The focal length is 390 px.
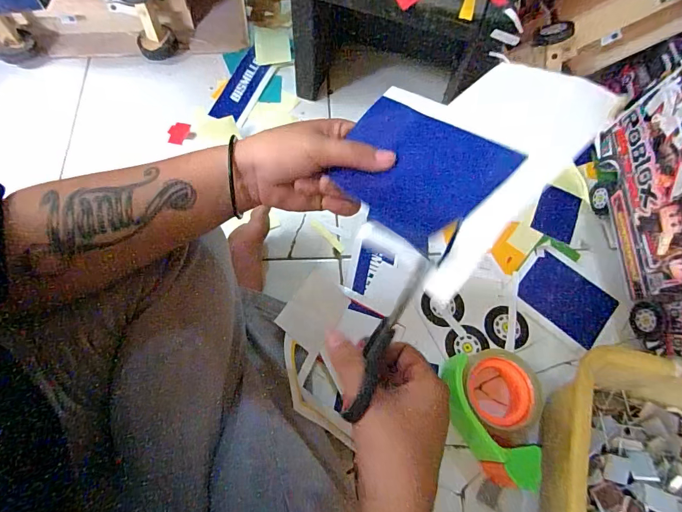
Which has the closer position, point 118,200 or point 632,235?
point 118,200

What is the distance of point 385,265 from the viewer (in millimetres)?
544

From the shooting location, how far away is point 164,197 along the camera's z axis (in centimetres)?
27.9

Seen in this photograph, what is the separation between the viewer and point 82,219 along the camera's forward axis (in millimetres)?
269

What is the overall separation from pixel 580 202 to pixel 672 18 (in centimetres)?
27.4

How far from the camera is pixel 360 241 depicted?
558 mm

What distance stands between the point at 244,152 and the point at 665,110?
1.647 ft

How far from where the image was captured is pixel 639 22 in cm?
58.9

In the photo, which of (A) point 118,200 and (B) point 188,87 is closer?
(A) point 118,200

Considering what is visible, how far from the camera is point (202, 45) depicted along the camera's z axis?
669 millimetres

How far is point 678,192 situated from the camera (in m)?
0.452

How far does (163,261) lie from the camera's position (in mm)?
312

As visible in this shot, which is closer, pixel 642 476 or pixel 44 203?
pixel 44 203

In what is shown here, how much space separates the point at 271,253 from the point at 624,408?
453 mm

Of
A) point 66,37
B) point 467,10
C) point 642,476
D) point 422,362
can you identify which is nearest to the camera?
point 422,362

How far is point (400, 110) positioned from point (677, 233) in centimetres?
38.4

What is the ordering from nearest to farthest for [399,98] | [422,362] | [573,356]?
[422,362], [399,98], [573,356]

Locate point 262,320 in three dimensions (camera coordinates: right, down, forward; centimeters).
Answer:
(-9.2, 7.6, 45.0)

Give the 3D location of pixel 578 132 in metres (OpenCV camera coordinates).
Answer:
(0.137, -0.072, 0.231)

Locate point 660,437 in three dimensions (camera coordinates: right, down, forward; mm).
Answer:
(338, 192, 418)

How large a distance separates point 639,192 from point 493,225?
1.356 ft

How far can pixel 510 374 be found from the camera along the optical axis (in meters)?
0.453

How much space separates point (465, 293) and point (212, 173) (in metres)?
0.380
